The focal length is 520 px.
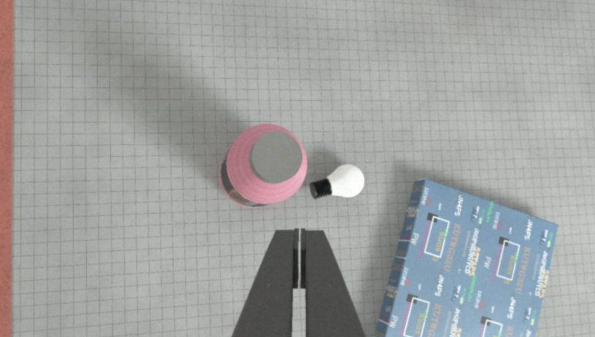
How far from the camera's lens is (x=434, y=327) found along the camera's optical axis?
405 millimetres

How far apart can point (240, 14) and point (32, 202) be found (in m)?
0.21

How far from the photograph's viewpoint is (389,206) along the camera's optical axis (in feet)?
1.41

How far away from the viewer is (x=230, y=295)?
395 mm

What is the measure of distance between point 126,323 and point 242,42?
0.23 meters

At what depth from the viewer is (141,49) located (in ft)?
1.31

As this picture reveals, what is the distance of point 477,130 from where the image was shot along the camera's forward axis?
45.6 cm

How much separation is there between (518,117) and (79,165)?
0.37 m

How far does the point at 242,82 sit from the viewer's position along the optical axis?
0.41m

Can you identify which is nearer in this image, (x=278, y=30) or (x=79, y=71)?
(x=79, y=71)

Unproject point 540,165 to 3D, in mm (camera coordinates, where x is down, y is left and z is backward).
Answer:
(-2, -217, -466)

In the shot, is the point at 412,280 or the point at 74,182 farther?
the point at 412,280

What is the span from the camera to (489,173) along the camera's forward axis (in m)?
0.45

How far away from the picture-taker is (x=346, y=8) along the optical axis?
1.449 feet

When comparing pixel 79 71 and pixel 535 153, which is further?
pixel 535 153

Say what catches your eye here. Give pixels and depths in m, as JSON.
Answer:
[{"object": "bulb", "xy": [339, 183], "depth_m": 0.400}, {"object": "bottle", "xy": [263, 166], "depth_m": 0.301}, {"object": "box", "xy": [465, 271], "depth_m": 0.416}]

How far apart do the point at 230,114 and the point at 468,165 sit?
20.8 centimetres

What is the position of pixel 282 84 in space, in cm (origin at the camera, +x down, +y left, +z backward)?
(-6.8, 1.2, -42.2)
